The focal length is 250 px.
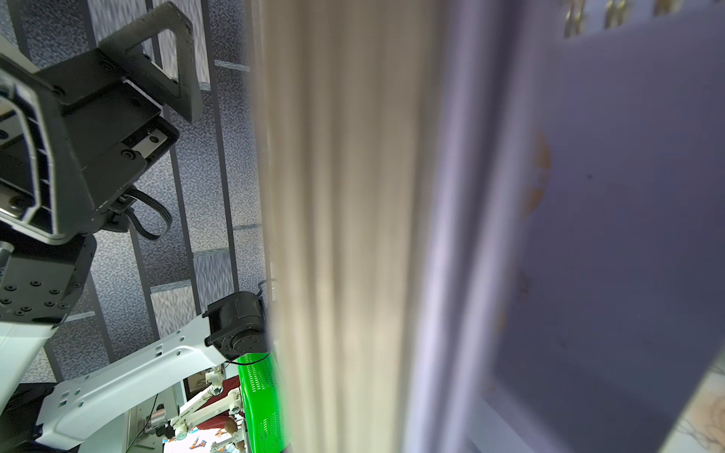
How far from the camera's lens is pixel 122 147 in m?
0.169

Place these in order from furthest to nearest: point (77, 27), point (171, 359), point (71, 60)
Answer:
1. point (77, 27)
2. point (171, 359)
3. point (71, 60)

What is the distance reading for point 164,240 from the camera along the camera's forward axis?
59.7cm

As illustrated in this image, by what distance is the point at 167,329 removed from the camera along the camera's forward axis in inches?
25.49

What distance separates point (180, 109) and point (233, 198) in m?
0.489

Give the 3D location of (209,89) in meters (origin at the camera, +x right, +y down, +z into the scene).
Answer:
(-0.353, -0.293, 0.571)

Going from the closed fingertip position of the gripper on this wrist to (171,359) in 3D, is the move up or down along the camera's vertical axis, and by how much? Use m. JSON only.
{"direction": "down", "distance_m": 0.111}

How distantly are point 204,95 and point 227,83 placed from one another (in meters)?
0.057

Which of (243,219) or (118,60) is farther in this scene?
(243,219)

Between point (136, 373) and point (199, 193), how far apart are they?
397 millimetres

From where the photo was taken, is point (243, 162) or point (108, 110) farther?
point (243, 162)

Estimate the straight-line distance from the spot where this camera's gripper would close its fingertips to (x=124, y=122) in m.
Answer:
0.224

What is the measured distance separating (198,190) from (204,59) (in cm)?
26.8

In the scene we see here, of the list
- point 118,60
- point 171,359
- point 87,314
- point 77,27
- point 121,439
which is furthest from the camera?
point 121,439

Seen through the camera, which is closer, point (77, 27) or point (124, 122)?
point (124, 122)

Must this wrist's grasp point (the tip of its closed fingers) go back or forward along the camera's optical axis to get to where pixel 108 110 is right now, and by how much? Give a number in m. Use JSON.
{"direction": "forward", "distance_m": 0.078}

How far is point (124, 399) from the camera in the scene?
1.074 ft

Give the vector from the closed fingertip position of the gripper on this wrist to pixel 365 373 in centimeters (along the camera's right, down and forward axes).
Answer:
(-0.1, -2.0, -3.8)

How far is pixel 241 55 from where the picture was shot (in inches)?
23.10

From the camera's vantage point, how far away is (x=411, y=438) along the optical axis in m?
0.061

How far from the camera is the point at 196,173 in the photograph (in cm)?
59.6

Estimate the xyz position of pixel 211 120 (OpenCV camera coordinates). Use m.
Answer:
(-0.358, -0.233, 0.588)

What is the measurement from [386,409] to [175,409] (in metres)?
1.084

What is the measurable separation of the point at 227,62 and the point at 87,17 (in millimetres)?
221

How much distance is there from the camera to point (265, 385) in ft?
2.262

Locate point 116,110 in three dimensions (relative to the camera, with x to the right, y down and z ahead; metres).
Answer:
(-0.174, -0.077, 0.177)

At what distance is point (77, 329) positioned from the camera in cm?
55.5
